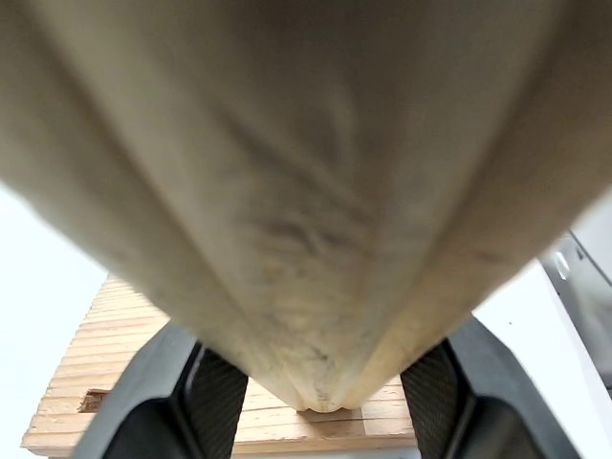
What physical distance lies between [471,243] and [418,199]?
0.039ft

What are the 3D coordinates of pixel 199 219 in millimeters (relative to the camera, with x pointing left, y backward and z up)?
(16, -41, 4)

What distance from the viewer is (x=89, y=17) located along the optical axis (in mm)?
31

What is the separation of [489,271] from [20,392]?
30.2 cm

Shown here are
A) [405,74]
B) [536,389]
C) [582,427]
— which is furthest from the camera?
[582,427]

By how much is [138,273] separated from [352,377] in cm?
5.4

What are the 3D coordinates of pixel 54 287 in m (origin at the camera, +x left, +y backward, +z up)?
(0.236, -0.262, -0.036)

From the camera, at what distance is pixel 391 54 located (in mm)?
31

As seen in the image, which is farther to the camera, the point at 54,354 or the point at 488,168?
the point at 54,354

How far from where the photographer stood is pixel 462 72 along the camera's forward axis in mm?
32

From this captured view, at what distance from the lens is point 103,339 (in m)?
0.183

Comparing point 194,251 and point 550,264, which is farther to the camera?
point 550,264

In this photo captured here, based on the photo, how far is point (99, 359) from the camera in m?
0.176

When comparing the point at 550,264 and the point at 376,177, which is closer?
the point at 376,177

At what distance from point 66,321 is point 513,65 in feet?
1.037

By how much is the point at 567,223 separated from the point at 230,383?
0.245 feet

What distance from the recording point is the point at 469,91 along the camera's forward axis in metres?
0.033

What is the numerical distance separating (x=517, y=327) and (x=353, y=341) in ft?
0.574

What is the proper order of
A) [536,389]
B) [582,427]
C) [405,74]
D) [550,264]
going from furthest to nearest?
[550,264] > [582,427] > [536,389] > [405,74]

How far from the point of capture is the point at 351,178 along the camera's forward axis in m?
0.037

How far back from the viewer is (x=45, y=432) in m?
0.166

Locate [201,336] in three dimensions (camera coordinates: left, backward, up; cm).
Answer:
(2.4, -6.1, -1.9)

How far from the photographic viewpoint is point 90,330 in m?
0.189
